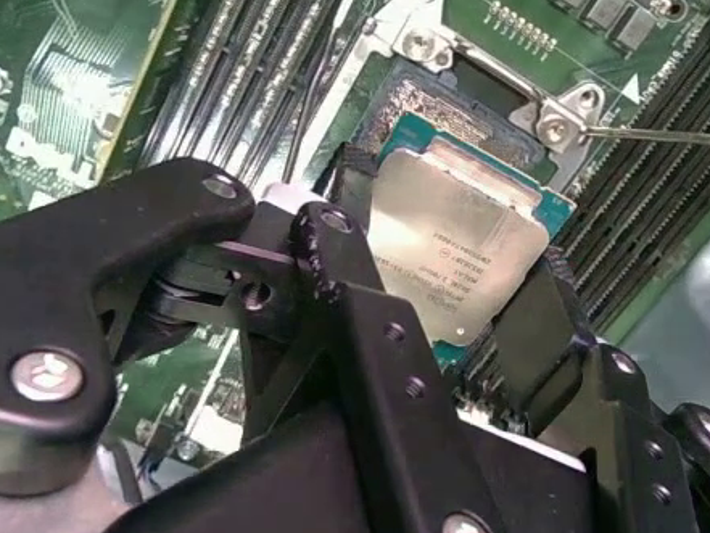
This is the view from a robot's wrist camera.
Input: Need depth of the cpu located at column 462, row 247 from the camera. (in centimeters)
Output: 14.6 centimeters.
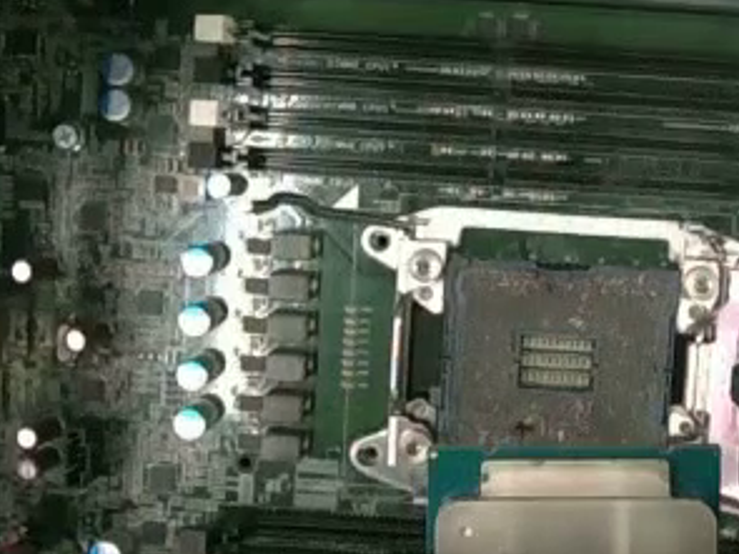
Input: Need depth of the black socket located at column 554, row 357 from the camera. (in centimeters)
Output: 25.3 centimeters.
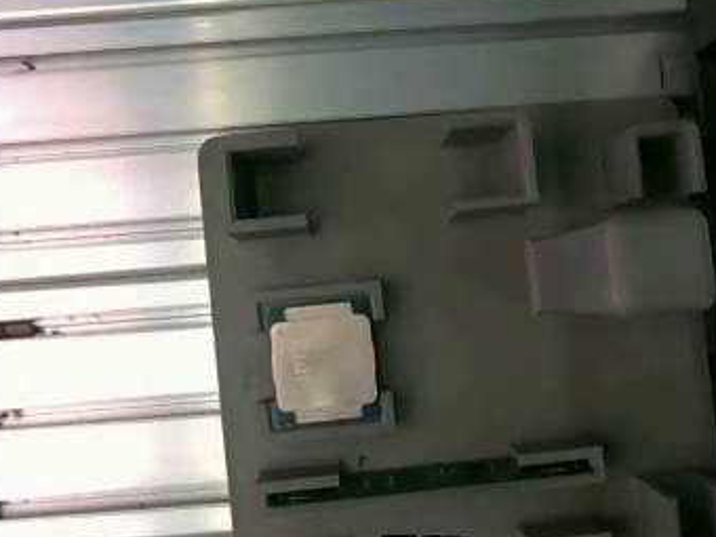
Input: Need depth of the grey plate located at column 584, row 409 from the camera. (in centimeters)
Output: 37.0 centimeters.
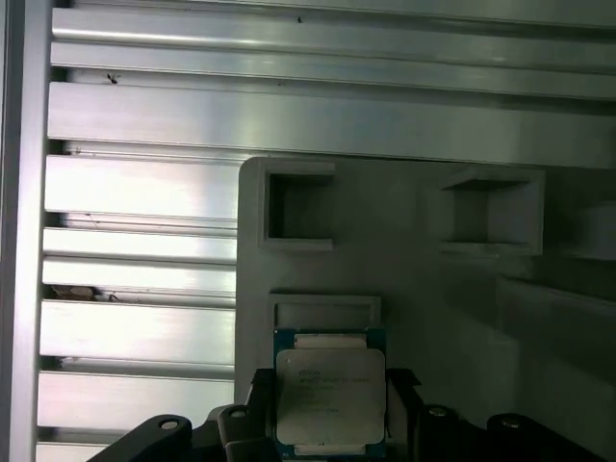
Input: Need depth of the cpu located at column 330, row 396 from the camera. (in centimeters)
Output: 14.9 centimeters.
